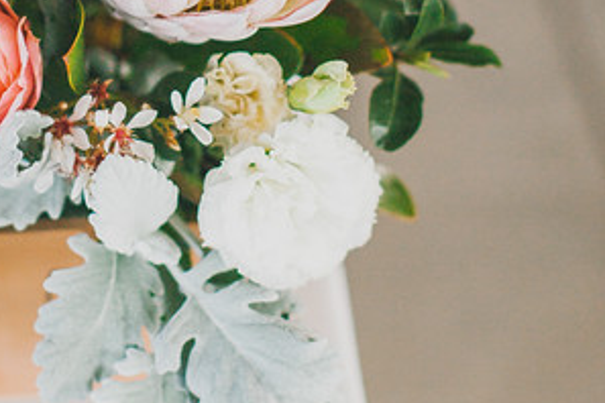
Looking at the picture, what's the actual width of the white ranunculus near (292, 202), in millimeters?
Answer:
67 mm.
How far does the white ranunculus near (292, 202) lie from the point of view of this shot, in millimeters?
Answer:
673 mm.
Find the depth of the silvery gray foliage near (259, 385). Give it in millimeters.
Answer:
718 mm.
